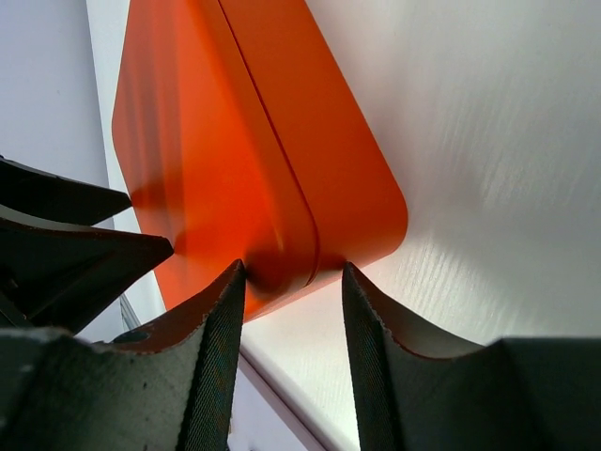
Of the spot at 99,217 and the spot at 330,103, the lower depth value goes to the spot at 330,103.
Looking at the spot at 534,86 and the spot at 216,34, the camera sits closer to the spot at 534,86.
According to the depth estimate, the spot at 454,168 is fourteen centimetres from the camera.
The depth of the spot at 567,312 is twelve centimetres.
